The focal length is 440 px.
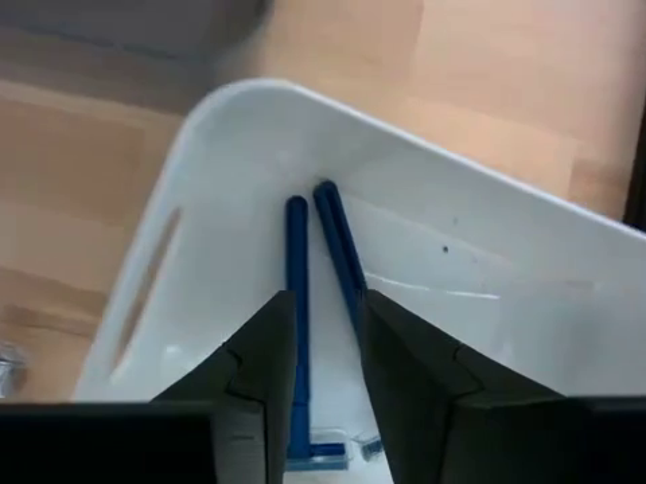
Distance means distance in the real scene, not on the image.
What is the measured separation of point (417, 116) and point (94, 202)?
15.4 centimetres

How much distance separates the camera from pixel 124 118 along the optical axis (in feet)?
0.63

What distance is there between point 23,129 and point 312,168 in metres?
0.13

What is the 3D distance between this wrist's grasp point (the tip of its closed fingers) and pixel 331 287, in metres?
0.09

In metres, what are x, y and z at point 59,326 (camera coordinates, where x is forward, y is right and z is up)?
(0.186, -0.117, -0.037)

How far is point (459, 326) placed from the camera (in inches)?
8.22

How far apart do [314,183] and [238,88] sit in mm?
55

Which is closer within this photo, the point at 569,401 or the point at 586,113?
the point at 569,401

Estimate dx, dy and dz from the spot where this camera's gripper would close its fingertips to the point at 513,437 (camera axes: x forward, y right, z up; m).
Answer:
(-0.063, 0.016, -0.002)

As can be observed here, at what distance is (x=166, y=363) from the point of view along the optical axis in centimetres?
19.1

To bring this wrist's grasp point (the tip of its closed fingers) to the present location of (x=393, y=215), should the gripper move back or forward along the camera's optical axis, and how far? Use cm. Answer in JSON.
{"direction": "forward", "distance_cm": 9.7}

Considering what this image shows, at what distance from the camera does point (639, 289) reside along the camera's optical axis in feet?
0.72

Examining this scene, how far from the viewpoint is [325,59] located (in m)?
0.20

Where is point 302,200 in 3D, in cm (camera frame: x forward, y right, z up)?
(19.6, -1.0, 1.8)

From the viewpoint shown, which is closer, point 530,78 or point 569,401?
point 569,401

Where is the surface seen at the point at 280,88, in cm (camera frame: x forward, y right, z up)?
(20.0, -2.0, 7.0)

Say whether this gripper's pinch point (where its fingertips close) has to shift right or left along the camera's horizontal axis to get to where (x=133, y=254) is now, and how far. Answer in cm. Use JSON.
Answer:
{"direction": "left", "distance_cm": 8.8}

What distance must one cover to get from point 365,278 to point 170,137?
4.31 inches

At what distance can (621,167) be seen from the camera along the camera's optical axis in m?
0.22

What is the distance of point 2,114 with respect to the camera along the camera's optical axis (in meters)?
0.18

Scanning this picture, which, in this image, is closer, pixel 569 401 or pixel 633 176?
pixel 569 401

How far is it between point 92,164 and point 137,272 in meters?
0.05

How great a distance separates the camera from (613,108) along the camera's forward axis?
8.83 inches

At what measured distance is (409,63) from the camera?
211 millimetres
